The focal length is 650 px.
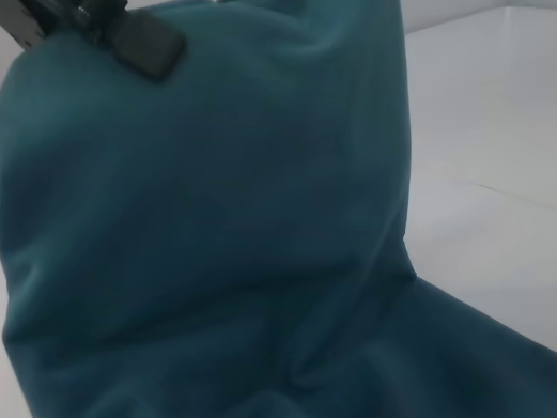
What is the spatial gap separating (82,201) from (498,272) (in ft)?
0.813

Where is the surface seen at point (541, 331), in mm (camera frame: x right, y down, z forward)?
(132, 62, 332)

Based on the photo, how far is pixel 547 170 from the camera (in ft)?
1.636

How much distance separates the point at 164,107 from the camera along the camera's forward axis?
24.5 cm

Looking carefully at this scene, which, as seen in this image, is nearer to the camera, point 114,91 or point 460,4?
point 114,91

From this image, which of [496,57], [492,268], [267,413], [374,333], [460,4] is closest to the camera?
[267,413]

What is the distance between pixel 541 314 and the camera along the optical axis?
34.3 centimetres

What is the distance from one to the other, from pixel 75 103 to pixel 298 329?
143 mm

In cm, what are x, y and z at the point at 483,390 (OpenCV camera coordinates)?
(8.9, 7.9, 28.7)

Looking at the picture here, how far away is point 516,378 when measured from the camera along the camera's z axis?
11.41 inches

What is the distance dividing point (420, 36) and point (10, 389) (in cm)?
79.4

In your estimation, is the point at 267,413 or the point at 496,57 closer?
the point at 267,413

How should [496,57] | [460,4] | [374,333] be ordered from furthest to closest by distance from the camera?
[460,4], [496,57], [374,333]

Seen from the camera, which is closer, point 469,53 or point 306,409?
point 306,409

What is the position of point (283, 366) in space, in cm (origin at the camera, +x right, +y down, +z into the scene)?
(0.2, 7.2, 29.8)

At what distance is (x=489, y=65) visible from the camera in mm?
779

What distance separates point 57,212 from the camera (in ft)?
0.806

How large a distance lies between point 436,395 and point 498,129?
1.175 feet

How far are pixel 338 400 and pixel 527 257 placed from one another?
0.172 metres

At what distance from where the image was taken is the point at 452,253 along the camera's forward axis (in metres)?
0.405

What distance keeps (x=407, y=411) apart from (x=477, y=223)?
0.190m

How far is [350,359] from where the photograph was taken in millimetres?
305

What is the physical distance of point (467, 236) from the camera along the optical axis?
42.2 cm
